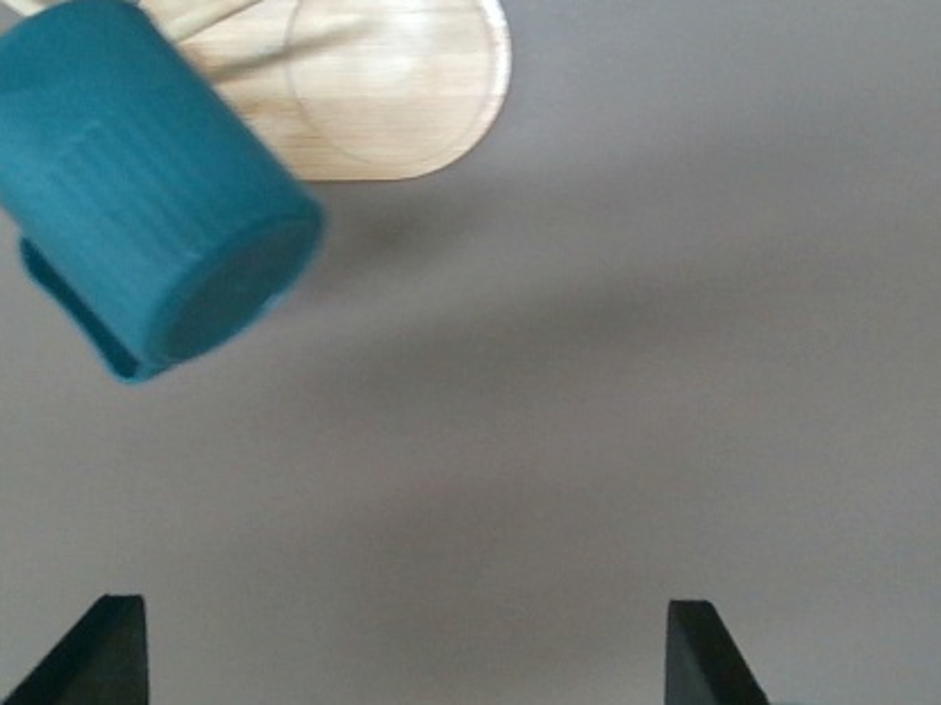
- If I flick the cup sideways toward whichever left-or-right border of the image is farthest, does it go left or right?
- right
- Taking x to grow rightward, would the offset dx = x_centre - x_object for the cup be positive or negative?
- positive
